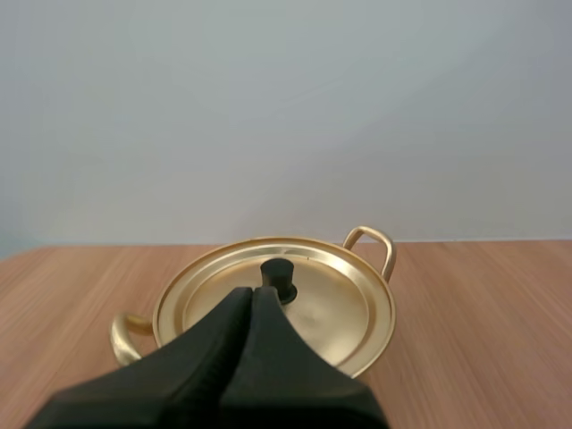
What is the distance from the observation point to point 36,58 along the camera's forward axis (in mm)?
342

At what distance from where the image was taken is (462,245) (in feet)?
1.444

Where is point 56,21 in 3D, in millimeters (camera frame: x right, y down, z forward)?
(-224, -183, 327)

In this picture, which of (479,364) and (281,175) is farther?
(281,175)

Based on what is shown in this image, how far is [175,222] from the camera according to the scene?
1.420 feet

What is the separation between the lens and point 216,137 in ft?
1.256

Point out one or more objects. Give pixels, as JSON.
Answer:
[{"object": "looped handles", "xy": [374, 246]}]

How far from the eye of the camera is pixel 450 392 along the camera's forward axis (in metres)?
0.256

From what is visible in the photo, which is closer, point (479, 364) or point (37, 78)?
point (479, 364)

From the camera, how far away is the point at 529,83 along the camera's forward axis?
0.360 metres

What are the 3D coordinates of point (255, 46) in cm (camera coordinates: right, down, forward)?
(-3.7, -16.5, 34.0)

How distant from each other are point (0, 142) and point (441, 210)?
0.515 m

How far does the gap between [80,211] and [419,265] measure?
41.3cm

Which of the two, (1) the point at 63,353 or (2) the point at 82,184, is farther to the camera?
(2) the point at 82,184

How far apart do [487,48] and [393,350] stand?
30.6 cm

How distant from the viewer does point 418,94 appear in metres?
0.364

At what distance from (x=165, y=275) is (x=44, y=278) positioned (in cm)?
13.8

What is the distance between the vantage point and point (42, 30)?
0.331m
